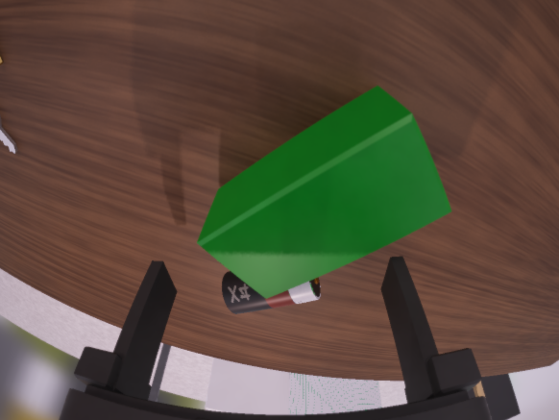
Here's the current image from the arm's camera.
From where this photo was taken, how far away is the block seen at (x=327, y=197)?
0.085 meters
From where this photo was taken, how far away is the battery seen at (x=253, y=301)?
0.143 meters
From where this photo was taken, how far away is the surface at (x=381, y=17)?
0.082 meters
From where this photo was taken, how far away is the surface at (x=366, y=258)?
0.156 meters
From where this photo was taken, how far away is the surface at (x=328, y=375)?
0.272 meters
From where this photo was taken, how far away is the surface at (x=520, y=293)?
0.180 meters
